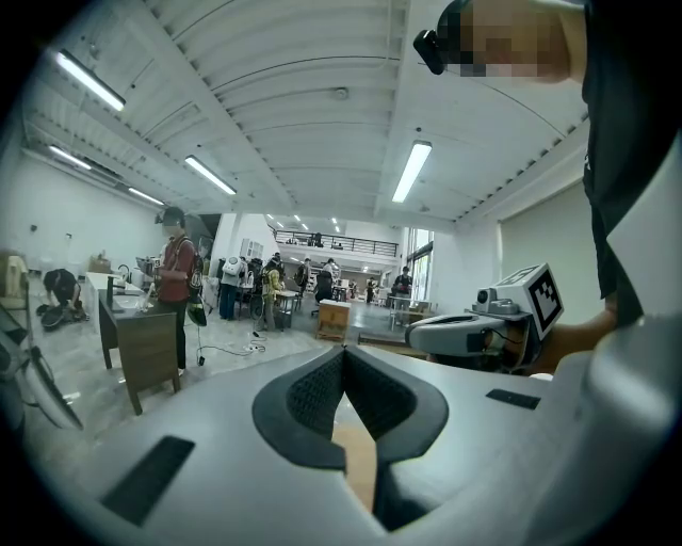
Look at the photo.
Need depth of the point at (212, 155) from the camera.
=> 198.6 centimetres
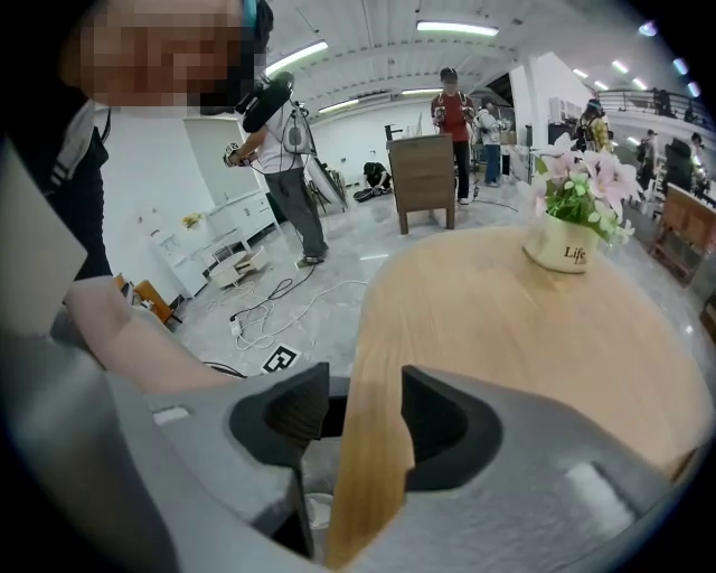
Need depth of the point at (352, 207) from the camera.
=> 288.3 centimetres
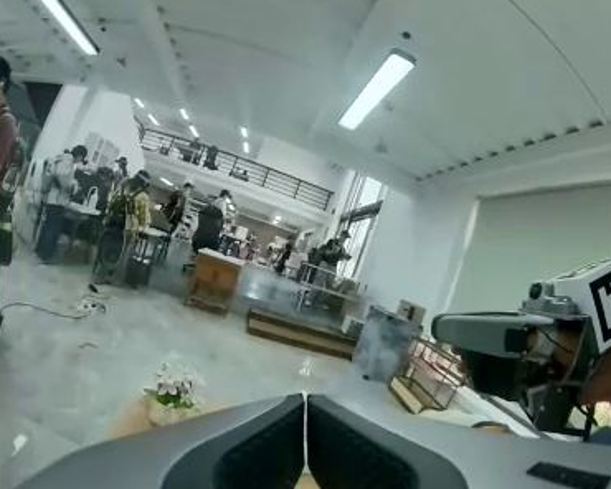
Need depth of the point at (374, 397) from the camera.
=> 217.6 centimetres
